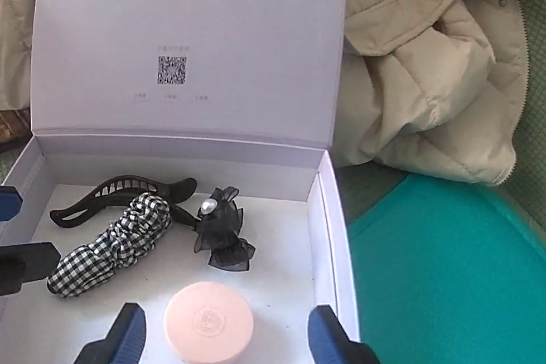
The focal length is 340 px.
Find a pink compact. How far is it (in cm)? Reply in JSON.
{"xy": [207, 320], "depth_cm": 18.6}
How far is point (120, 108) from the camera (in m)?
0.22
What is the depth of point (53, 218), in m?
0.24
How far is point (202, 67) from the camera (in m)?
0.21
